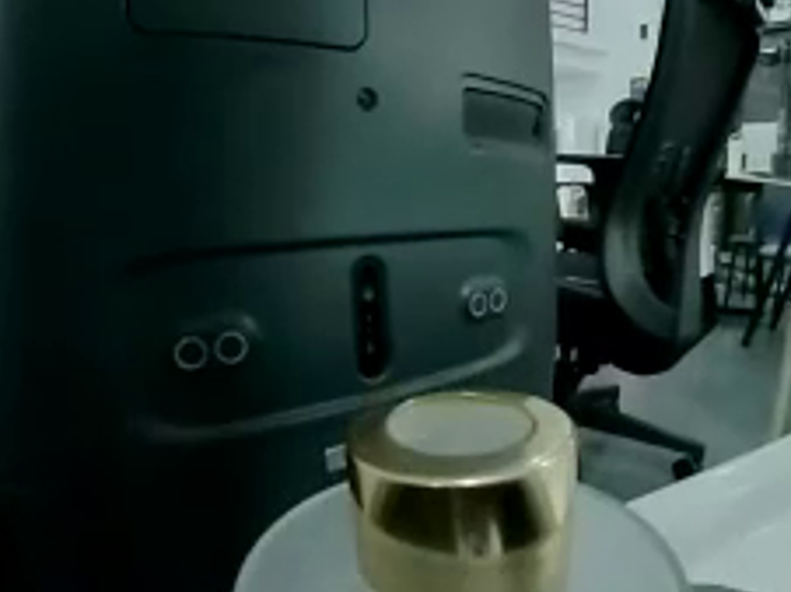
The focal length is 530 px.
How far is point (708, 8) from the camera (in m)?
0.72
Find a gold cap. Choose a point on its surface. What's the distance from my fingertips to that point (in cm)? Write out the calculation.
Where the fingertips would meet: pixel (503, 584), depth ≈ 11.0 cm
Gold cap: pixel (463, 485), depth ≈ 5.4 cm
Forward = object depth − fingertip depth = 5.4 − 11.0 = -5.6 cm
Right of the fingertips ≈ -0.8 cm
Down from the fingertips ≈ -3.8 cm
Distance = √(forward² + right² + down²) = √((-5.6)² + (-0.8)² + (-3.8)²) = 6.8 cm
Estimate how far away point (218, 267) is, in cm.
30.7
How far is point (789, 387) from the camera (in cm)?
120.1
